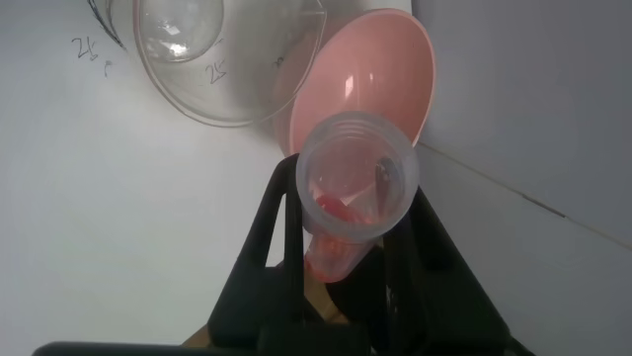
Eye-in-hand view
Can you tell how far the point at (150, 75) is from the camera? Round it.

Approximately 21 centimeters

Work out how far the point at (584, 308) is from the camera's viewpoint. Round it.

Approximately 39 centimeters

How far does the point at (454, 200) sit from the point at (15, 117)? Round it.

Approximately 49 centimeters

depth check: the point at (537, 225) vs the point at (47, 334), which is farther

The point at (537, 225)

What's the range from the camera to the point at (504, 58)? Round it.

Approximately 28 centimeters

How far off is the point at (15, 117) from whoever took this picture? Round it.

Approximately 18 centimeters

